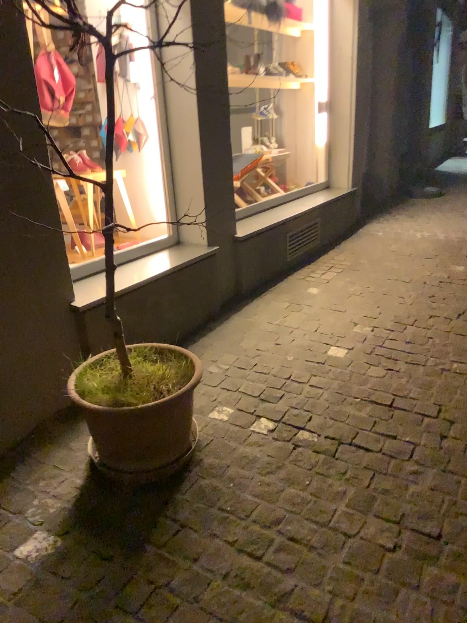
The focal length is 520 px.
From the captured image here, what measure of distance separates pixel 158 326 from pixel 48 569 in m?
1.41

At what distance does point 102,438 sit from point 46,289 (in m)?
0.72

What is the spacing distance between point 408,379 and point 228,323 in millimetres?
1115

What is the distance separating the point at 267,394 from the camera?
7.86 feet

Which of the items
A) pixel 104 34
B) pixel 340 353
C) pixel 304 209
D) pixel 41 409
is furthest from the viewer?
pixel 304 209

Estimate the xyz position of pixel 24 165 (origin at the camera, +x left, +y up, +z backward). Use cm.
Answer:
(72, 48, -178)

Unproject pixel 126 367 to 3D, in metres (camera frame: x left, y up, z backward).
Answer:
(0.40, -0.23, -1.93)

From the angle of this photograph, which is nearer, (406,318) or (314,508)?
(314,508)

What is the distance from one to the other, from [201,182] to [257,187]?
4.83 feet

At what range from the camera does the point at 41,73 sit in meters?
2.85

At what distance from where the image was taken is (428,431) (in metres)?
2.10

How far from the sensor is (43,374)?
2.21 m

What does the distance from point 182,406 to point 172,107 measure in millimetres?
1896

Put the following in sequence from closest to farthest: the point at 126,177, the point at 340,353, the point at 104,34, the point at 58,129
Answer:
the point at 104,34, the point at 340,353, the point at 58,129, the point at 126,177

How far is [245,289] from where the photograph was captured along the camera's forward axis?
3584mm

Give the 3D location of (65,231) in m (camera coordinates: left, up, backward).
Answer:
(0.94, 0.41, -2.89)

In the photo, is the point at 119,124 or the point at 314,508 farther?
the point at 119,124

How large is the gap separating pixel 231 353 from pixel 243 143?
2441 mm

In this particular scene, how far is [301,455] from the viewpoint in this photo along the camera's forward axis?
1.99 meters

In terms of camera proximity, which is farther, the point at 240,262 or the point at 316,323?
the point at 240,262

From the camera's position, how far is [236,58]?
426 centimetres

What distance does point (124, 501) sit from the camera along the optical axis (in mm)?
1793

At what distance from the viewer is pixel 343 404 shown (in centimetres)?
230
